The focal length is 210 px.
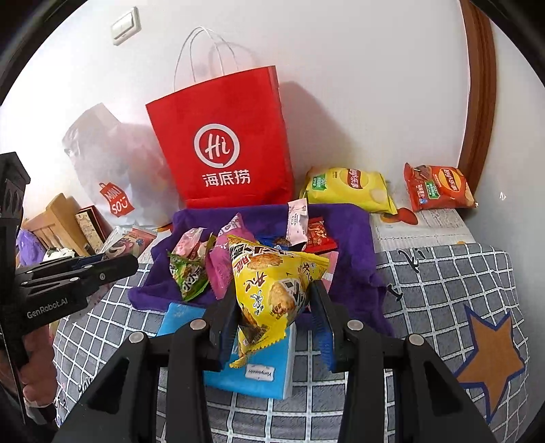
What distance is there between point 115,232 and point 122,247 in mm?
454

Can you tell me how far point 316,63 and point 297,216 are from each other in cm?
30.6

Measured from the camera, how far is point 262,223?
381mm

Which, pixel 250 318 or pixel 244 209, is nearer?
pixel 250 318

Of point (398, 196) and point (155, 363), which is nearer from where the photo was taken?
point (155, 363)

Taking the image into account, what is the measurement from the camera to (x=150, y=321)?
0.871 ft

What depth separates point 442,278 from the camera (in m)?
0.244

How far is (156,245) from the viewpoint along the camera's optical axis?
329 mm

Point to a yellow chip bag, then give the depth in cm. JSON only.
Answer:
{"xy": [347, 187], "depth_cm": 38.1}

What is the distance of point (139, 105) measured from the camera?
0.360 meters

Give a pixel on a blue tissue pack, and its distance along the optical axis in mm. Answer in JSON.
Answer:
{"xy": [259, 368], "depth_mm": 163}

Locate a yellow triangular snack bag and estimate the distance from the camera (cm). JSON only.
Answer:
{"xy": [273, 290], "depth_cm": 9.1}

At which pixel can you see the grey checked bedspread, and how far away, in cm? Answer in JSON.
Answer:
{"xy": [436, 283], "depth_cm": 24.2}

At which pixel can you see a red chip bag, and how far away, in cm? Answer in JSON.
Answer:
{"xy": [436, 187], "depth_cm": 35.0}

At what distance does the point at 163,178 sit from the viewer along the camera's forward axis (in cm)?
40.0

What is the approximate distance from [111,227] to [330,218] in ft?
2.897

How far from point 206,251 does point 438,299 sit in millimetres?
354

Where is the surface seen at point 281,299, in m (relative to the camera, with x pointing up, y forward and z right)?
(-0.030, 0.088, 0.002)

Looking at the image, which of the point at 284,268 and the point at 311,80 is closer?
the point at 284,268

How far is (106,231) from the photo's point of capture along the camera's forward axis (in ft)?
2.249

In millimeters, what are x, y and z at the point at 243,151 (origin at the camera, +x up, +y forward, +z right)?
(135, 329, -56)

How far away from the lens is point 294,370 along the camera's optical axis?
20.4 centimetres
